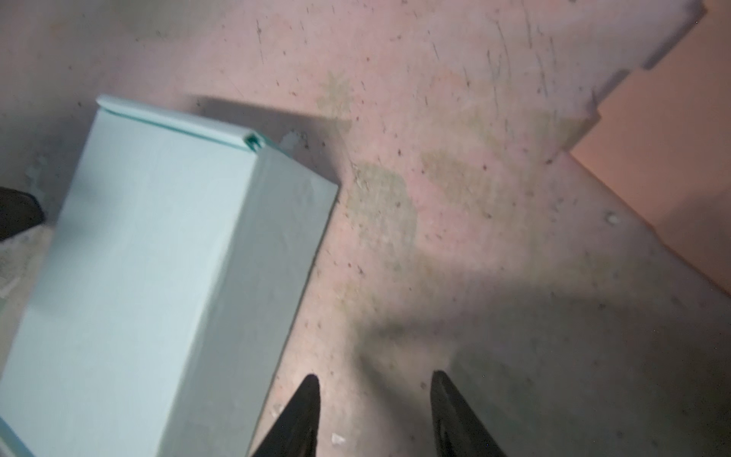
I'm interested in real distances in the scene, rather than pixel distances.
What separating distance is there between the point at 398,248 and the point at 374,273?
0.015 metres

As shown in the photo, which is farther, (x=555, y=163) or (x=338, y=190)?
(x=338, y=190)

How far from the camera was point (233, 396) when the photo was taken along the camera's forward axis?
0.361 feet

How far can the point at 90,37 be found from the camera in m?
0.212

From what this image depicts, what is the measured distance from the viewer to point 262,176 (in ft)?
0.318

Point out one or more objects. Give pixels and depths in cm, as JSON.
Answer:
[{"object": "flat salmon cardboard blank", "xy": [672, 158], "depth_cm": 8.9}, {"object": "box", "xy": [150, 277], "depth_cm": 10.0}]

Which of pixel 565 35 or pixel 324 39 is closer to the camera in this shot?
pixel 565 35

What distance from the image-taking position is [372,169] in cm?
12.4

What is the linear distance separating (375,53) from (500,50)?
58 millimetres

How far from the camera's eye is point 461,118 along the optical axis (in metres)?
0.114

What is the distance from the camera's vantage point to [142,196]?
108mm

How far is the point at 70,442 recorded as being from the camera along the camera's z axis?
0.101 meters

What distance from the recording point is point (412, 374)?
10.7 cm

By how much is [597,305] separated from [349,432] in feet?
0.355

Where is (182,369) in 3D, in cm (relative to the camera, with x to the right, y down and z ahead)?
(-6.7, 4.3, 9.1)

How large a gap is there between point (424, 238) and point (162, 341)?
0.352 ft

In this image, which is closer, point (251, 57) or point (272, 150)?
point (272, 150)

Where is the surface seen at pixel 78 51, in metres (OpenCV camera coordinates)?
(-0.244, -0.146, 0.215)
